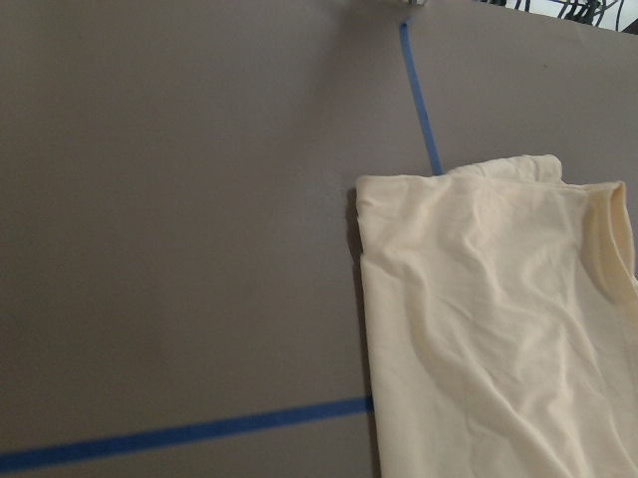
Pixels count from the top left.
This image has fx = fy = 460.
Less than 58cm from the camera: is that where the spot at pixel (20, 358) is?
Yes.
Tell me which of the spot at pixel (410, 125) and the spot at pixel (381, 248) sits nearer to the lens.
spot at pixel (381, 248)
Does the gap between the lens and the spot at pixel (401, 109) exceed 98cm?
No.
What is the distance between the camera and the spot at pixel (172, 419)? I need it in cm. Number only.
26.2
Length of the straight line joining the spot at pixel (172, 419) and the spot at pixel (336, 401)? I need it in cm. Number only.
10.0
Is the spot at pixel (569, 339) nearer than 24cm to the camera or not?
No.
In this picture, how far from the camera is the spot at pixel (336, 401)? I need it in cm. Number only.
29.6
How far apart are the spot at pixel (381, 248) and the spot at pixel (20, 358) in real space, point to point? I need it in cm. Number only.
23.8
